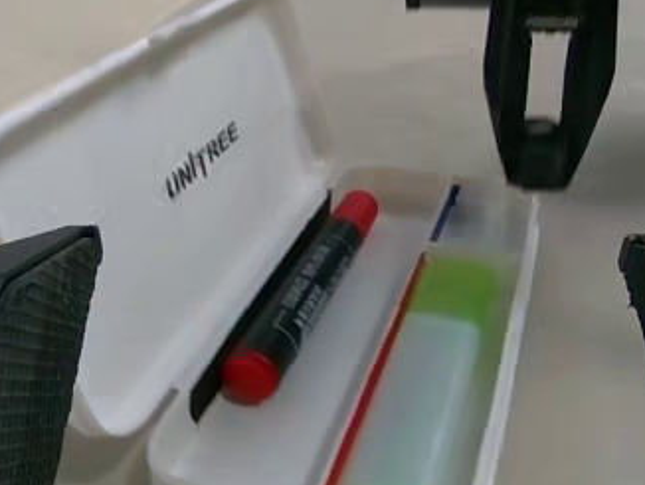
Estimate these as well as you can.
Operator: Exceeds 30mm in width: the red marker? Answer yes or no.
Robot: no
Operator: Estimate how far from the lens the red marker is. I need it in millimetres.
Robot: approximately 265mm
